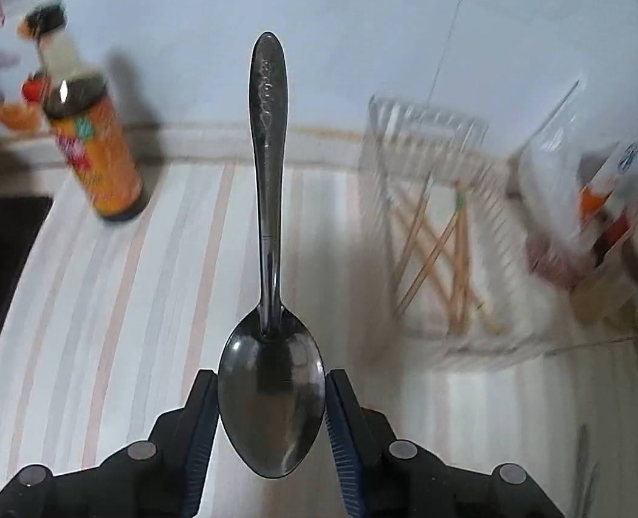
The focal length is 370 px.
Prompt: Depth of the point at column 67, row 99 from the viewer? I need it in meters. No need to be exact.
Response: Depth: 0.23m.

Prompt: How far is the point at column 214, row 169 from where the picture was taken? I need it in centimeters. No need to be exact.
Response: I'd estimate 42cm.

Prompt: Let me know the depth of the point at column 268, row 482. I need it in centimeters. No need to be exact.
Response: Around 26cm.

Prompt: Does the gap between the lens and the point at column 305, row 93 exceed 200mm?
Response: yes

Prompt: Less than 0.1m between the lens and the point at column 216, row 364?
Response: no

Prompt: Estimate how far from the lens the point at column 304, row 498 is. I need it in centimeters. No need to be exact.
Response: Its depth is about 25cm.

